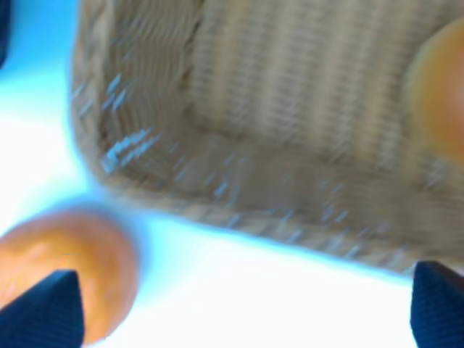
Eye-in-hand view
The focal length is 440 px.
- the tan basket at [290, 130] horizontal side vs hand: Right.
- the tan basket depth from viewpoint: 22.5 centimeters.
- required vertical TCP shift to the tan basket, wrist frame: 1.0 centimeters up.
